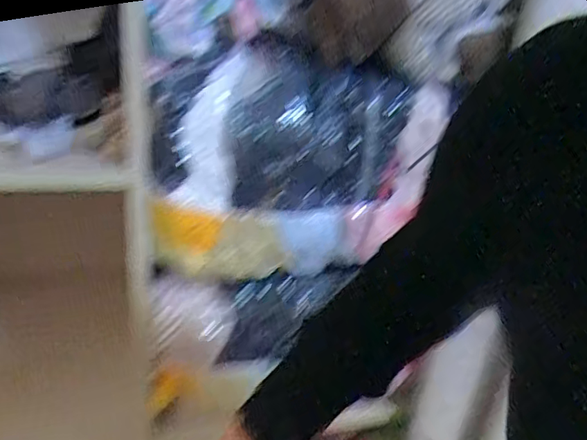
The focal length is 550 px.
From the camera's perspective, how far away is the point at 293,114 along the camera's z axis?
0.682 m

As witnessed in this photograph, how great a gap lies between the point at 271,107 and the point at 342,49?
0.368ft

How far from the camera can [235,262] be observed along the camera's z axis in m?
0.743

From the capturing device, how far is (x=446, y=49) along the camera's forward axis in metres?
0.661

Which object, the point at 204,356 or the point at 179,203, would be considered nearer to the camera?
the point at 179,203

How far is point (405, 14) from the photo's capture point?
64.1 centimetres

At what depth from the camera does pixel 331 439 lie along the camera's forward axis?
1.616 feet

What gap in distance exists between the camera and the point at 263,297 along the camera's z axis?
2.570 feet

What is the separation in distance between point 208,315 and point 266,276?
0.321ft

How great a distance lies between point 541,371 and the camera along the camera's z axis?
0.420 meters

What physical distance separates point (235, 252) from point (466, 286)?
0.357 metres

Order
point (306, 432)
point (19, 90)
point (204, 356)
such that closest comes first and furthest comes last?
point (306, 432) < point (19, 90) < point (204, 356)

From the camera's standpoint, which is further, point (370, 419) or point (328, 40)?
point (328, 40)

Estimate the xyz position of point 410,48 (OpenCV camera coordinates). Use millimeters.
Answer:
(141, -209, 662)

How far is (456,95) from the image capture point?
690 mm

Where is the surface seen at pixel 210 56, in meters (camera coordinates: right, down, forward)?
(-0.099, -0.196, 0.654)

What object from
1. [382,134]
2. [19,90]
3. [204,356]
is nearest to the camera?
[19,90]

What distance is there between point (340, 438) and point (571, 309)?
227mm

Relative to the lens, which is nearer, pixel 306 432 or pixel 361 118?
pixel 306 432

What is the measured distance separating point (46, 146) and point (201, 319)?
30.2 cm

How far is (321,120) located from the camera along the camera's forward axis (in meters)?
0.690

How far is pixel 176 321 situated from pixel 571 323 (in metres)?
0.505

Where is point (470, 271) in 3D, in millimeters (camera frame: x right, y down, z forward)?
(147, 43, 452)
